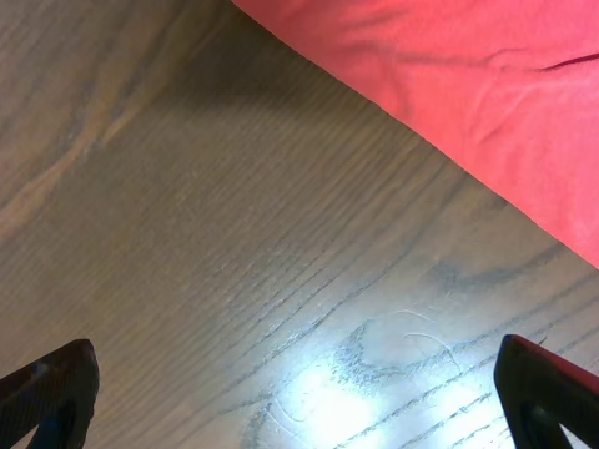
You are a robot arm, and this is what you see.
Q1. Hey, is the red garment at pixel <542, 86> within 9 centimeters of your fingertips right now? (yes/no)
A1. No.

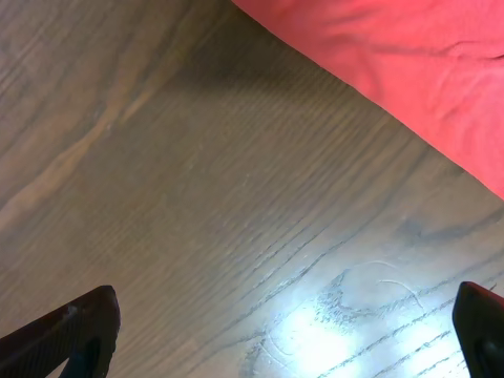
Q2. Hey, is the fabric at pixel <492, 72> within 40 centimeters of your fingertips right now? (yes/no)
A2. Yes.

